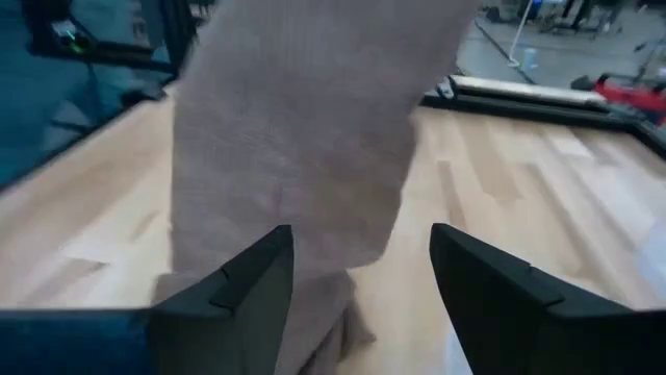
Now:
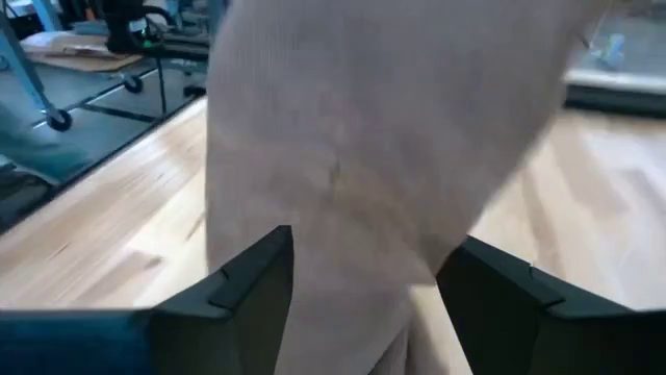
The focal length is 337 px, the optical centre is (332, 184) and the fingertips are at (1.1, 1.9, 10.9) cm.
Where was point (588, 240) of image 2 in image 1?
[493, 223]
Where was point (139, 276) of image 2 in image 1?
[83, 279]
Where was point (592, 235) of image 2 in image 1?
[496, 219]
